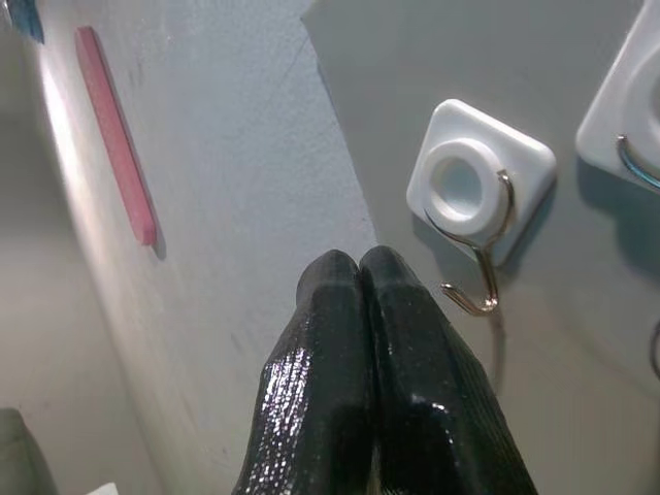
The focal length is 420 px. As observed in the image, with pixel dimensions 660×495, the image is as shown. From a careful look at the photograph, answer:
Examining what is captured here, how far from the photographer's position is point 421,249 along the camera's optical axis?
13.2cm

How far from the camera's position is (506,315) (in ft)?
0.369

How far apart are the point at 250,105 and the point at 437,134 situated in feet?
0.453

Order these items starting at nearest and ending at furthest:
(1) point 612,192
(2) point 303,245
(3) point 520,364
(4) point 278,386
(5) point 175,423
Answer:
1. (4) point 278,386
2. (1) point 612,192
3. (3) point 520,364
4. (2) point 303,245
5. (5) point 175,423

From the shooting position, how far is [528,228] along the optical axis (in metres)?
0.103

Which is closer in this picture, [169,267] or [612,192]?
[612,192]

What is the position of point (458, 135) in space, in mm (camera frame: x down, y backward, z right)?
(-29, -109, 34)

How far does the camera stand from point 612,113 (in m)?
0.078

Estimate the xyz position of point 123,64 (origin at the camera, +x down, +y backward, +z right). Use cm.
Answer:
(-19.2, -44.2, -22.2)

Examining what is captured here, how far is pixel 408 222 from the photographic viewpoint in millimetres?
135

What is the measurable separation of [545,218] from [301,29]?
12.4 centimetres

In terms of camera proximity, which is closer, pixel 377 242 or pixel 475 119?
pixel 475 119

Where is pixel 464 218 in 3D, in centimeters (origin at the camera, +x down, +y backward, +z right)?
(-0.7, -11.3, 3.6)

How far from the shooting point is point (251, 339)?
0.314 meters

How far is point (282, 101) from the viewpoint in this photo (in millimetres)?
193

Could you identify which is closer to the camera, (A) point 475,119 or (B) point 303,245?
(A) point 475,119

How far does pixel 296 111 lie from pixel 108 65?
45.2cm

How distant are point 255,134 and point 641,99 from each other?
185 millimetres

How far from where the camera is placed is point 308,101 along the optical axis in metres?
0.175

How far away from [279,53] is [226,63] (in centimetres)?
6.1

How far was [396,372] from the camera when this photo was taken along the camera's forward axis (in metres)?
0.061

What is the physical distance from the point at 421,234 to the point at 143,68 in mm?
354

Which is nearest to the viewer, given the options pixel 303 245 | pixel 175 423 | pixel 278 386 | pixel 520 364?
pixel 278 386
